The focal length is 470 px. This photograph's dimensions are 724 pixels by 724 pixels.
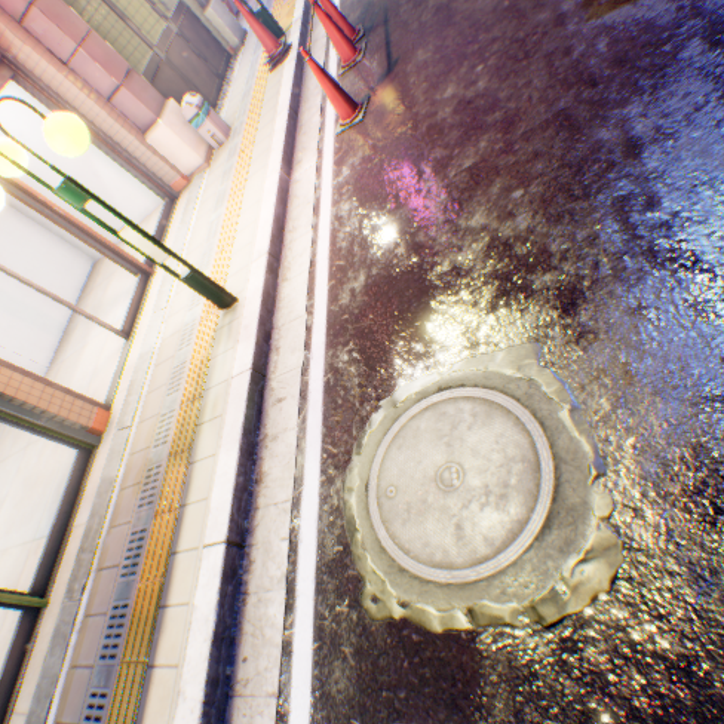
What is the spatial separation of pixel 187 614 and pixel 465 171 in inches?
144

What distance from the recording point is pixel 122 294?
6931 mm

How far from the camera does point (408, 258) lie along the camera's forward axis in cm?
360

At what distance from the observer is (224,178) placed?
21.2 feet

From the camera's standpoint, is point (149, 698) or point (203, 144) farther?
point (203, 144)

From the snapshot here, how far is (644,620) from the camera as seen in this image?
180 cm

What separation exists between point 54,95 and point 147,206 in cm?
213

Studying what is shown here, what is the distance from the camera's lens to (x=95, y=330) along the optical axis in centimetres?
694

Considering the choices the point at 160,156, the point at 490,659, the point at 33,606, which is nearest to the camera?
the point at 490,659

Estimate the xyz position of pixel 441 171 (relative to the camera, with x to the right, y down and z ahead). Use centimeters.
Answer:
(61, -151, 387)

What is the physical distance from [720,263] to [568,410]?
91 cm

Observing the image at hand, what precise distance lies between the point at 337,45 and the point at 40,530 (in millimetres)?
6583

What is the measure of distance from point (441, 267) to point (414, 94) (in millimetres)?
2392

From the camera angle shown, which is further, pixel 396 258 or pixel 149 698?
pixel 396 258

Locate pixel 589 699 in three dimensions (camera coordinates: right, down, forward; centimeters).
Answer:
(83, 124, 177)

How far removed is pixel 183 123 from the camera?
6990mm

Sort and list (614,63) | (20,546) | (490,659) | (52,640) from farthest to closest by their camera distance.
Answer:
(20,546), (52,640), (614,63), (490,659)

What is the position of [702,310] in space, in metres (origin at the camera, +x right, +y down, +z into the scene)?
(1.48, -0.22, 2.22)

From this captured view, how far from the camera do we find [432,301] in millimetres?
3236

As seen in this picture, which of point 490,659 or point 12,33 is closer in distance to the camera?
point 490,659

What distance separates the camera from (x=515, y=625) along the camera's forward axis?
202cm

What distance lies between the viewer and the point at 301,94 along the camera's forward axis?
6.66 m

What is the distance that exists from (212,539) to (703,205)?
3347 mm
